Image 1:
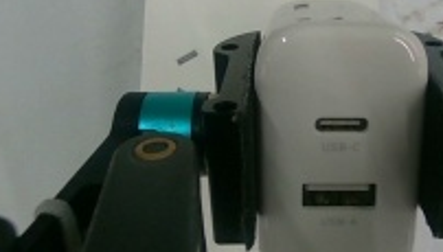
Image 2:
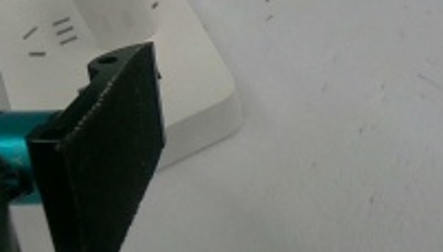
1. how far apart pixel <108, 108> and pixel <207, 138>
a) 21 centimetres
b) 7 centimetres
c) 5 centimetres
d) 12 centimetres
d) 12 centimetres
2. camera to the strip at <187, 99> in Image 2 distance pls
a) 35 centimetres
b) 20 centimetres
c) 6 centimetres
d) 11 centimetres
b) 20 centimetres
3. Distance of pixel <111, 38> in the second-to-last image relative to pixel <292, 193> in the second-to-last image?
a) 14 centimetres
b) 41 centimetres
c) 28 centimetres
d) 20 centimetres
a) 14 centimetres
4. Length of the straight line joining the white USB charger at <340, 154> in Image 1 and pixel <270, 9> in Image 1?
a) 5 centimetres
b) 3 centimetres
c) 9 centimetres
c) 9 centimetres
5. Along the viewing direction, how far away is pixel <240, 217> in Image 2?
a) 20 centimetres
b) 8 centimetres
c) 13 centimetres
a) 20 centimetres
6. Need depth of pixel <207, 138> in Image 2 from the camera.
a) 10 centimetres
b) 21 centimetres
b) 21 centimetres
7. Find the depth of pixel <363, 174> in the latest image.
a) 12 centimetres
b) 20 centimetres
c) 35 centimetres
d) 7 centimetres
b) 20 centimetres
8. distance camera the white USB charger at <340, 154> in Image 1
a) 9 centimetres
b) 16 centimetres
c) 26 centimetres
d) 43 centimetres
a) 9 centimetres
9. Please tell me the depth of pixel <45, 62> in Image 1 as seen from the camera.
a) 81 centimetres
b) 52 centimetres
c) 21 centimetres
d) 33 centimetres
c) 21 centimetres
